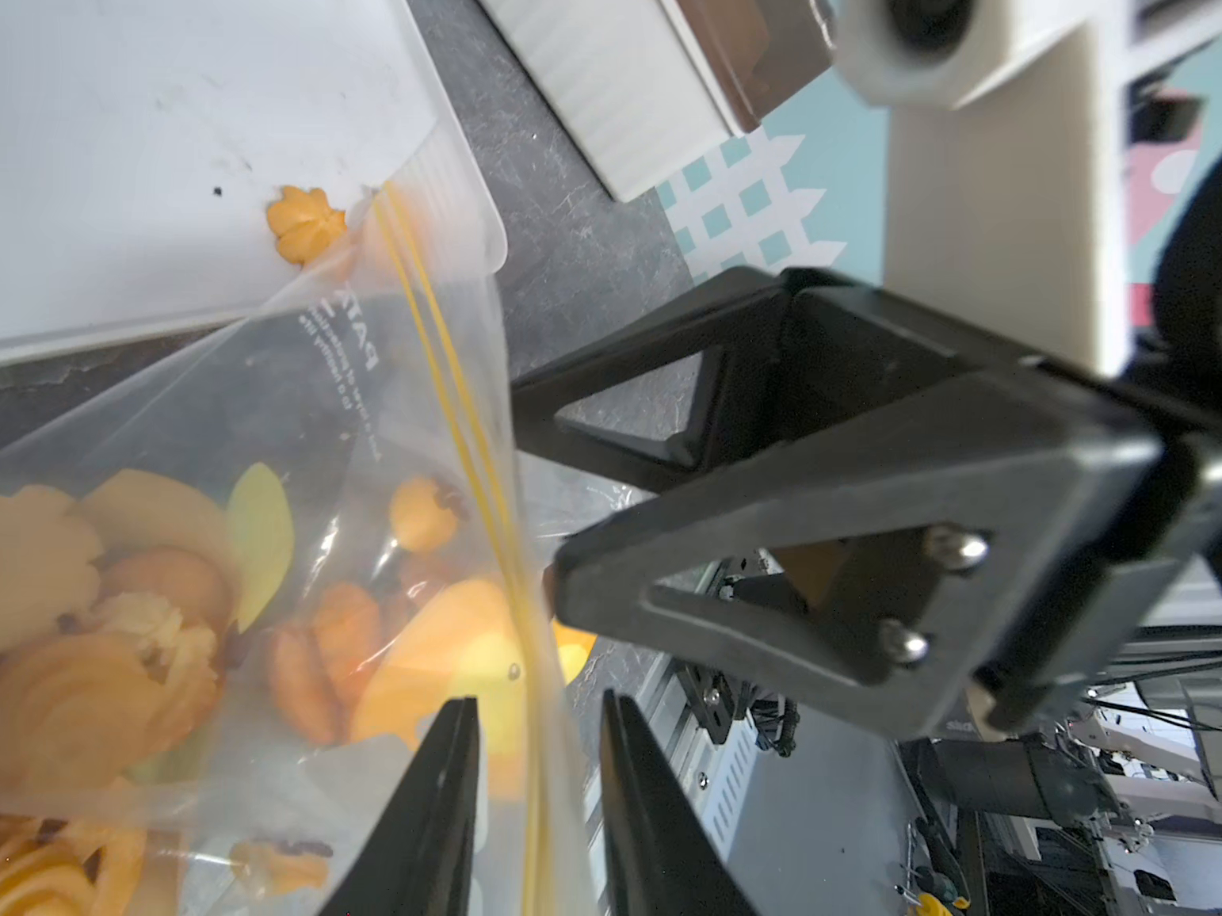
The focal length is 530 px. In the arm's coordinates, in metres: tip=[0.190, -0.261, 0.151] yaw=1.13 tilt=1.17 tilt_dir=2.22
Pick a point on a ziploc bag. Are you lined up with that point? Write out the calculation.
Ziploc bag: at (118, 673)
Going straight down, the gripper lands at: (241, 730)
Error right in the image ≈ -0.043 m
Error up in the image ≈ 0.012 m
Image right, in the arm's axes = (cos(yaw), sin(yaw)) = (cos(1.13), sin(1.13)) = (0.427, 0.904)
Image up, in the arm's axes = (-sin(yaw), cos(yaw)) = (-0.904, 0.427)
Move = error right × image right + error up × image up = -0.043 × (0.427, 0.904) + 0.012 × (-0.904, 0.427) = (-0.029, -0.034) m
Target = tip + move = (0.190, -0.261) + (-0.029, -0.034) = (0.161, -0.295) m
Distance to move = √((-0.029)² + (-0.034)²) = 0.045 m
Lined up (within 0.02 m)? 0.045 ≥ 0.02, so no
